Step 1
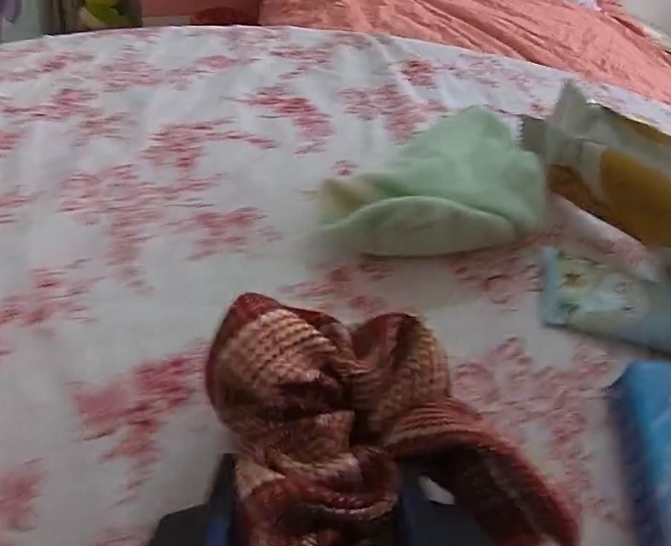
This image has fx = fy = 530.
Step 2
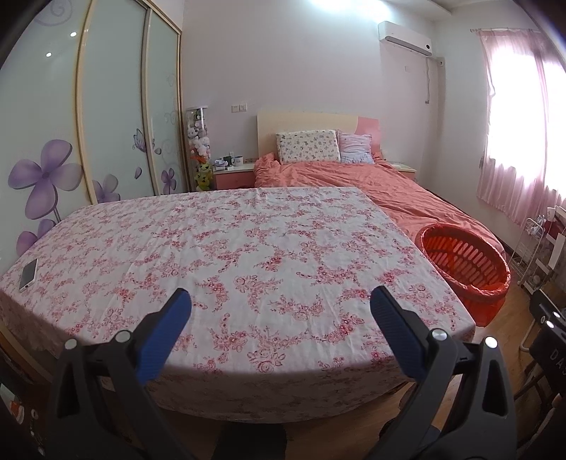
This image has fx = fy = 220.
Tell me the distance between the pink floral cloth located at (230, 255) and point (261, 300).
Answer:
About 12.3 centimeters.
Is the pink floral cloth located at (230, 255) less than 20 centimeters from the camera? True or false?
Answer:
false
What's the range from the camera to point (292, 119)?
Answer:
About 220.1 centimeters from the camera.
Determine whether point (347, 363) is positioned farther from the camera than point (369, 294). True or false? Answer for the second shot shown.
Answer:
false
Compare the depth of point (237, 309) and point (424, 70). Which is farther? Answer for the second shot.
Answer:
Point (424, 70) is further.
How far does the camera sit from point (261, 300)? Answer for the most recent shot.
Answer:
Maybe 28.8 centimeters.
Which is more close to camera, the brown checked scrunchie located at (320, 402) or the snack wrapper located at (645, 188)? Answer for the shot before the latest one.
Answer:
The brown checked scrunchie is closest.
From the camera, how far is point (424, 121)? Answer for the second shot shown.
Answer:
236.5 centimeters.
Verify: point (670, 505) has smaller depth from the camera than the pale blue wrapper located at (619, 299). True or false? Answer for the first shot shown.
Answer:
true
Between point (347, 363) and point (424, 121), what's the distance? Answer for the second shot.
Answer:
Close to 342.8 centimeters.
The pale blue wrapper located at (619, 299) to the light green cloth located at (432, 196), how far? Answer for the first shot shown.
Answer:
Straight line: 8.5 centimeters.
